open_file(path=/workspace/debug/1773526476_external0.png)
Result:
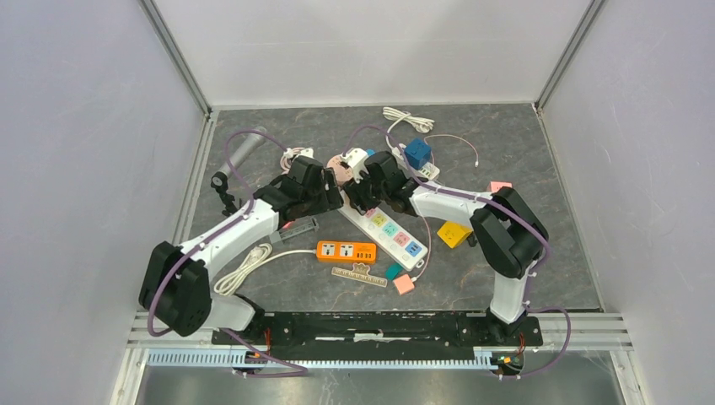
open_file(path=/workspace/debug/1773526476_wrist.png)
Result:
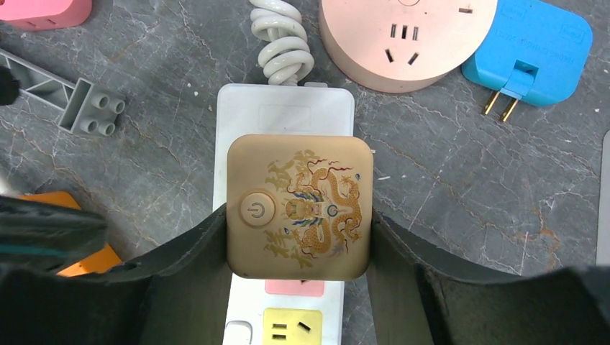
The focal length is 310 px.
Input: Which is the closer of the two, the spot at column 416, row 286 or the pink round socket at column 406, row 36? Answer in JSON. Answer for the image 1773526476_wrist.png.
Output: {"result": "spot at column 416, row 286"}
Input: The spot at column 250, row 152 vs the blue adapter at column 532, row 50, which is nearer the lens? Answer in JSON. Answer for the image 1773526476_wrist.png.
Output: {"result": "spot at column 250, row 152"}
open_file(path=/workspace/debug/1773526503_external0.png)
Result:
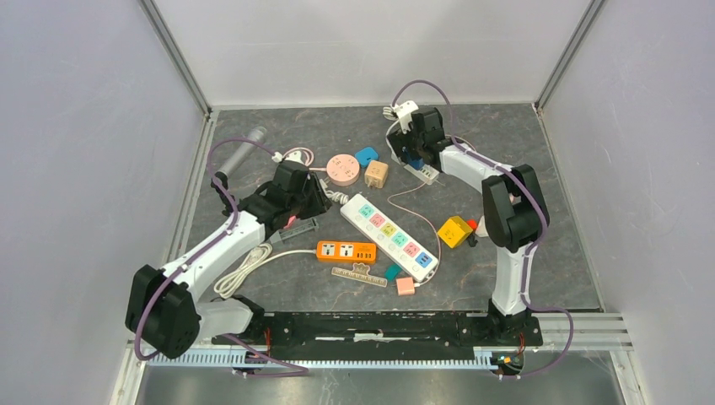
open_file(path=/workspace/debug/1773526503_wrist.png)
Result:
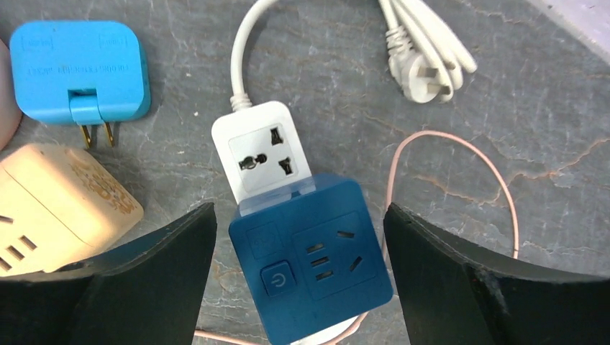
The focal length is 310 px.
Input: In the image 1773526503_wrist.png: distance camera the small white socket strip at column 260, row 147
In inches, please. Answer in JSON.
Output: {"result_in": 7.3}
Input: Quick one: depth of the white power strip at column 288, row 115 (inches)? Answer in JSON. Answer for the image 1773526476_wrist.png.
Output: {"result_in": 6.9}
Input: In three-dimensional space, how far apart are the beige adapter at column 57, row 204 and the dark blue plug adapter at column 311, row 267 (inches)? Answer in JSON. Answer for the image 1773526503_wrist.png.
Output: {"result_in": 4.6}
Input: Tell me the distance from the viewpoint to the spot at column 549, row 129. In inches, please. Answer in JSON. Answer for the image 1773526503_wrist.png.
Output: {"result_in": 10.8}
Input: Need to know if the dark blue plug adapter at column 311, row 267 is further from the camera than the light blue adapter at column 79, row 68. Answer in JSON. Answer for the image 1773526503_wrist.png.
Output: {"result": false}
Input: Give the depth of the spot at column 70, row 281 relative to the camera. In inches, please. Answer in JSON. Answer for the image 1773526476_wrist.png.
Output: {"result_in": 1.7}
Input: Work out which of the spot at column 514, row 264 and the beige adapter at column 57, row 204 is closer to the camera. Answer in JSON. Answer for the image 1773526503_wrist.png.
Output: {"result": "spot at column 514, row 264"}
